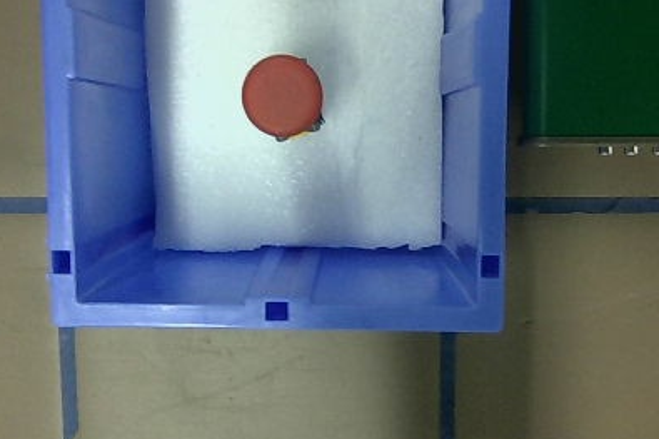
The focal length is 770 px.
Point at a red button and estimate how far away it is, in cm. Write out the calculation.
Position in the image: (281, 89)
Edges: (282, 55), (282, 137)
Span in pixels = 137 − 55 = 82 px
Actual span ≈ 3.8 cm
Depth = focal length × actual span / span in pixels = 770 × 3.8 / 82 = 35.7 cm
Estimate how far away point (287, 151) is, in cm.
43.7
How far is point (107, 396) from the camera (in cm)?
48.6
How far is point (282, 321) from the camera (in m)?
0.339
